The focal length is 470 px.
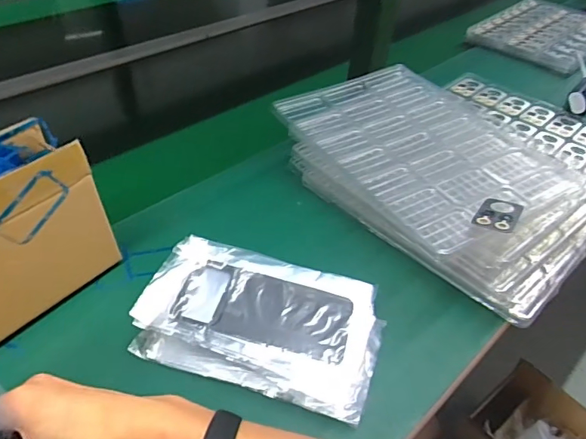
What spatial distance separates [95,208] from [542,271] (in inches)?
17.80

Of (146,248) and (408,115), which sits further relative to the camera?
(408,115)

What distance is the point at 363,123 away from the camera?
0.61 m

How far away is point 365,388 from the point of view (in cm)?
40.7

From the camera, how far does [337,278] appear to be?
46.5cm

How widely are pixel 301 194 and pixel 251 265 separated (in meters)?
0.17

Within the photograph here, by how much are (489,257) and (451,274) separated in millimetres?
47

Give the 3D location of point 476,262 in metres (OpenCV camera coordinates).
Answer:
(0.179, 0.042, 0.461)

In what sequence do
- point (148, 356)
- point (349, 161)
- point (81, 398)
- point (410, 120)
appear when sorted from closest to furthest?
point (81, 398) → point (148, 356) → point (349, 161) → point (410, 120)

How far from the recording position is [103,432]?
1.036ft

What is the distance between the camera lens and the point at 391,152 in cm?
56.5

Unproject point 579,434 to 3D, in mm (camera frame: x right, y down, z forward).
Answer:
(630, 474, 1040)

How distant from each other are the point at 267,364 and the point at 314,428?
2.52 inches

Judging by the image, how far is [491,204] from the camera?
485 mm

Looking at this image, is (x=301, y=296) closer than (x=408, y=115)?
Yes

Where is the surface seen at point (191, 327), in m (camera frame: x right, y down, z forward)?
(-0.089, 0.095, 0.416)

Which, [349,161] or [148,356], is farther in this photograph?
[349,161]

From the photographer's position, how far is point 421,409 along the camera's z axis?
15.76 inches

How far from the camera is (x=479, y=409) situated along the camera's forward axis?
3.090 ft

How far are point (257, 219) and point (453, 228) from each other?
0.748ft

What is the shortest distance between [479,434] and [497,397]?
7.9 centimetres

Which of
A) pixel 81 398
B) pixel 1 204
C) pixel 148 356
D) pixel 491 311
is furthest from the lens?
pixel 491 311

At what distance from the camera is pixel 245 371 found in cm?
41.0
